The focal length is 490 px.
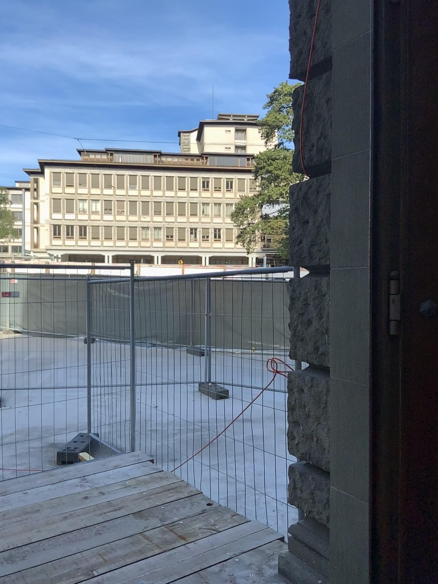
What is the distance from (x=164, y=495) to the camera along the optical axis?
3.65m

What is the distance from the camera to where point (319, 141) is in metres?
2.36

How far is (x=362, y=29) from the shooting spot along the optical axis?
1927mm

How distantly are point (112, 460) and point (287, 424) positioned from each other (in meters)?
2.40

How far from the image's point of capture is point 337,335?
7.54 feet

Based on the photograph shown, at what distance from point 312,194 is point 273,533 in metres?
2.20

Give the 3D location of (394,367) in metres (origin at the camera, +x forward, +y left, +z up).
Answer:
(1.81, -0.66, -0.30)

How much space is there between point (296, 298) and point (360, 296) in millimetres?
515

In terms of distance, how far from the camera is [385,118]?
179 centimetres

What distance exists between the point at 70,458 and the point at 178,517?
1.90 m

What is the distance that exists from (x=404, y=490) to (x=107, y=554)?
1.93m

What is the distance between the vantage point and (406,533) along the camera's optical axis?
1.72m

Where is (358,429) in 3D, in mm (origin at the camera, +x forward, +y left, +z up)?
(2127, -612, -625)

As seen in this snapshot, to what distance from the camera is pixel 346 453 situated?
7.22ft

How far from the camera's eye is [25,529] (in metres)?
3.14

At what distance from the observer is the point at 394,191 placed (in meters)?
1.77

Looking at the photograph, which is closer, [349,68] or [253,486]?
[349,68]

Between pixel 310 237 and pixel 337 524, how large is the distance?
1356mm

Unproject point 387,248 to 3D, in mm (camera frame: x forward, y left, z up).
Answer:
(1822, -635, 138)
